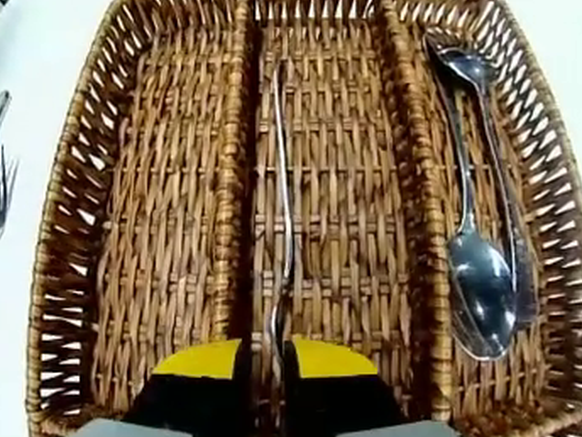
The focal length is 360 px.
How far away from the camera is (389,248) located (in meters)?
0.17

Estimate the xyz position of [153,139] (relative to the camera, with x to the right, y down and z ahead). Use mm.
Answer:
(-81, -46, 196)

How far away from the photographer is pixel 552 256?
0.15 m

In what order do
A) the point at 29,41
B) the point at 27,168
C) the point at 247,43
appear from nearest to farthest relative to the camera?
1. the point at 247,43
2. the point at 27,168
3. the point at 29,41

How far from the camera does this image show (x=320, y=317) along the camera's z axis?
16.5cm

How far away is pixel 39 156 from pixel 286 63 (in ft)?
0.60

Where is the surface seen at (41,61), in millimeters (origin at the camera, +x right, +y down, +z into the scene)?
(-216, -131, 232)

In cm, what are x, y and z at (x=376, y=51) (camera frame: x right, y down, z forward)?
(5.6, -10.4, 20.4)

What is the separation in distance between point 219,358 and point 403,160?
129 millimetres

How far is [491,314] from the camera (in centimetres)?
13.9

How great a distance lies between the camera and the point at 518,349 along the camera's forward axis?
153 millimetres

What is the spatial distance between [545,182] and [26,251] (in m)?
0.31

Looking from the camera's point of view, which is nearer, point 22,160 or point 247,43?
point 247,43

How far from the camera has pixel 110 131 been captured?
0.614ft

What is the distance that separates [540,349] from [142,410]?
19.0 cm

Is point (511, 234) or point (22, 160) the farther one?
point (22, 160)

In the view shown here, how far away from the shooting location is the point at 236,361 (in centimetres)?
9.9

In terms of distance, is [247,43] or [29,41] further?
[29,41]

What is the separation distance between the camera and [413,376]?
0.15m

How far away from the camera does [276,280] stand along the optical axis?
16.9 cm

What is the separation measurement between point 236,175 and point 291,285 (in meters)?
0.06

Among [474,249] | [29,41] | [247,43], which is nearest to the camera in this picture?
[474,249]

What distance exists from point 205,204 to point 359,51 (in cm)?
13.7
